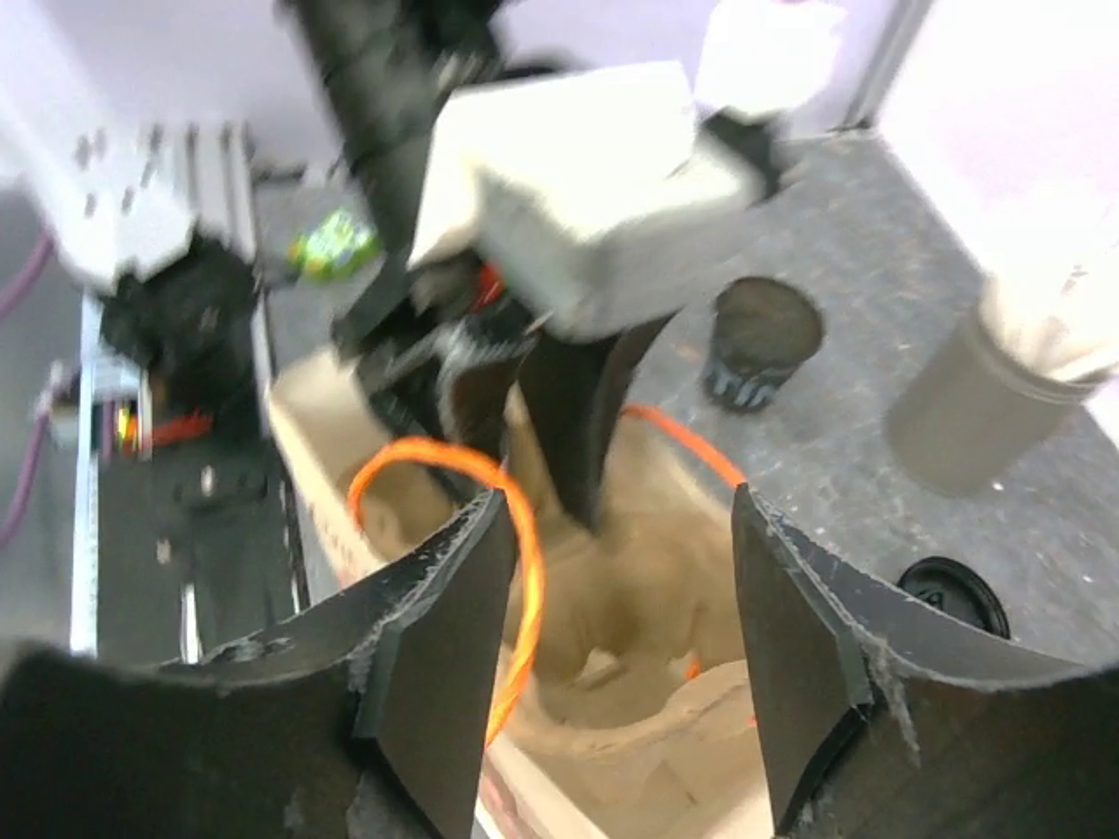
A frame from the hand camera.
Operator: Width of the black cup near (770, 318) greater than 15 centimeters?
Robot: Nope
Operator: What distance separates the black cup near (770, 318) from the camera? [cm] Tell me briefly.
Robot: About 62.6 centimeters from the camera.
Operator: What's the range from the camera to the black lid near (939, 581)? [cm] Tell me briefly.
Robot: Maybe 56.9 centimeters.
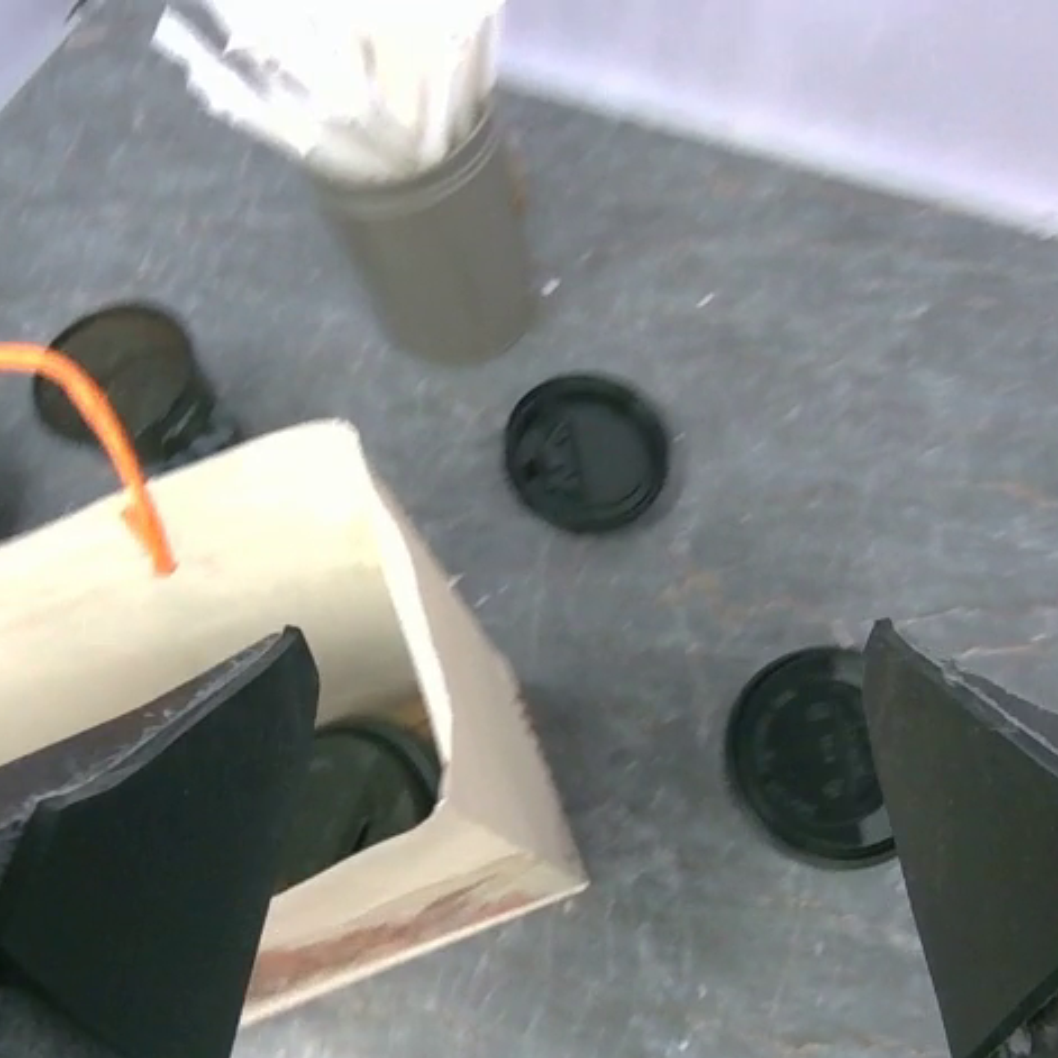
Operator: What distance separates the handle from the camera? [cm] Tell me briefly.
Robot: About 21.1 centimeters from the camera.
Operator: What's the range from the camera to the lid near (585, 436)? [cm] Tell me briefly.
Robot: Maybe 54.9 centimeters.
